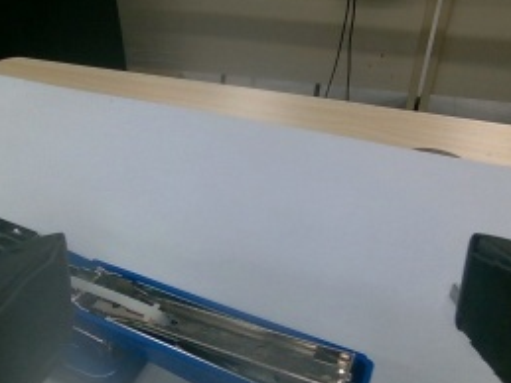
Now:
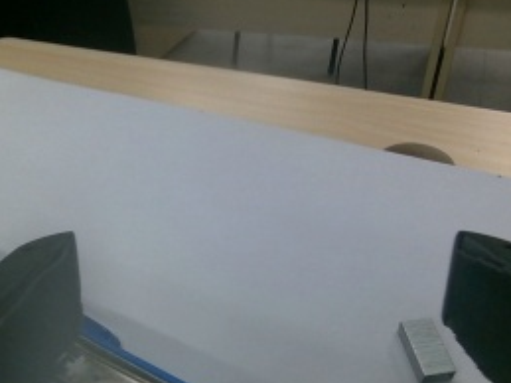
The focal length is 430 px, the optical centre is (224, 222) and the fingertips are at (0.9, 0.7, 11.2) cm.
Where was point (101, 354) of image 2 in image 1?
[176, 300]
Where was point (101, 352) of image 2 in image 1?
[175, 298]
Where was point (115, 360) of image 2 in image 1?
[191, 304]
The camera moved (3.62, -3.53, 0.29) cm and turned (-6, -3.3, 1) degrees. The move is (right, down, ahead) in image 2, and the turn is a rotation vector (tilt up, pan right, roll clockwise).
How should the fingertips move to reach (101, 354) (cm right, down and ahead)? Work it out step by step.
In image 1: (176, 300)
Lens distortion: small
Without the rotation = (176, 300) rotated by (6, 3.3, -1) degrees = (202, 255)
Shift in x = 202 - 101 = 101 px
Pixels from centre = 202 - 224 = -22 px
Depth = (focal length * move right - pixels from centre * move ahead) / shift = (430 * 3.62 - (-22) * 0.29) / 101 = (1556.6 - (-6.38)) / 101 = 1562.98 / 101 = 15.5 cm
Right of the camera = (x - centre x) * depth / focal length = (101 - 224) * 15.5 / 430 = -4.4 cm
Down from the camera = (y - centre y) * depth / focal length = (354 - 222) * 15.5 / 430 = 4.8 cm
From the fingertips = (right, down, depth) - fingertips = (-4.4, 4.8, 15.5) - (0.9, 0.7, 11.2) = (-5.3, 4.1, 4.3) cm
Would closing now pinch that exact spot? no
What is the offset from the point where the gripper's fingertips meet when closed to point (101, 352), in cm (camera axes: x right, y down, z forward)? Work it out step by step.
In image 1: (175, 298)
Lens distortion: small
Without the rotation = (175, 298) rotated by (6, 3.3, -1) degrees = (201, 253)
Shift in x = 201 - 101 = 100 px
Pixels from centre = 201 - 224 = -23 px
Depth = (focal length * move right - pixels from centre * move ahead) / shift = (430 * 3.62 - (-23) * 0.29) / 100 = (1556.6 - (-6.67)) / 100 = 1563.27 / 100 = 15.6 cm
Right of the camera = (x - centre x) * depth / focal length = (101 - 224) * 15.6 / 430 = -4.5 cm
Down from the camera = (y - centre y) * depth / focal length = (352 - 222) * 15.6 / 430 = 4.7 cm
From the fingertips = (right, down, depth) - fingertips = (-4.5, 4.7, 15.6) - (0.9, 0.7, 11.2) = (-5.4, 4.0, 4.4) cm
Would closing now pinch that exact spot? no
